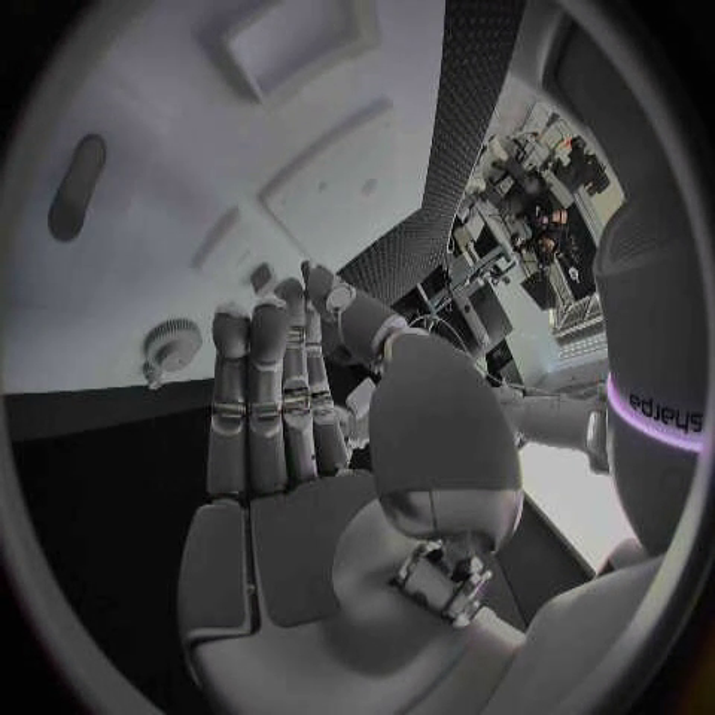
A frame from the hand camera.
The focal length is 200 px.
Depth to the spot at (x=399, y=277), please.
47 cm.
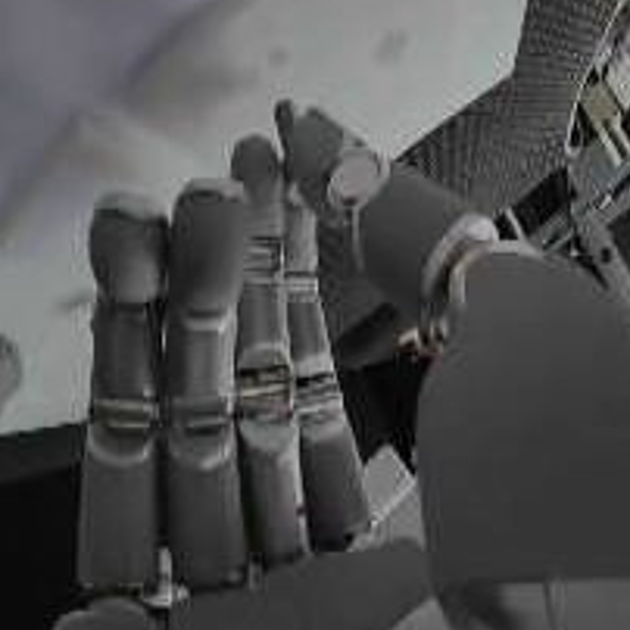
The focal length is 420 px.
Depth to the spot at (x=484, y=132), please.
30 cm.
